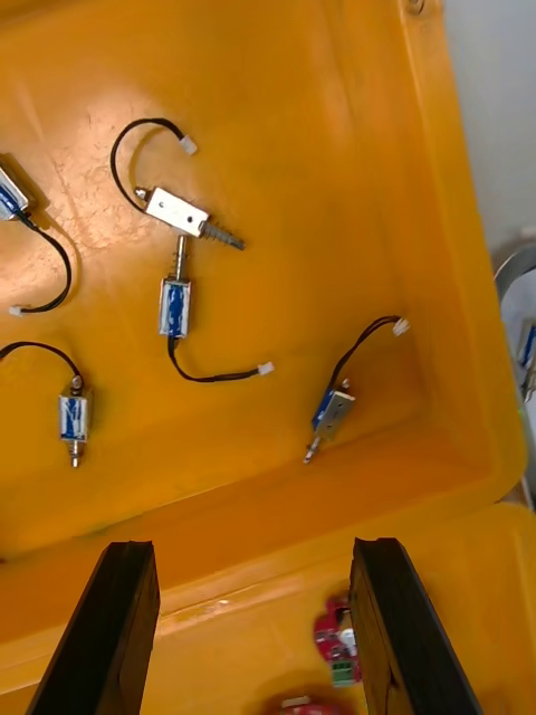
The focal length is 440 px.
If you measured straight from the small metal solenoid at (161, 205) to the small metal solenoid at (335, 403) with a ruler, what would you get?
approximately 5.6in
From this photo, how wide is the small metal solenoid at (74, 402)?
approximately 0.6in
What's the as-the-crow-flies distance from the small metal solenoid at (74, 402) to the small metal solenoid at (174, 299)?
approximately 3.2in
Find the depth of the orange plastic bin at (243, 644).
approximately 12.7in
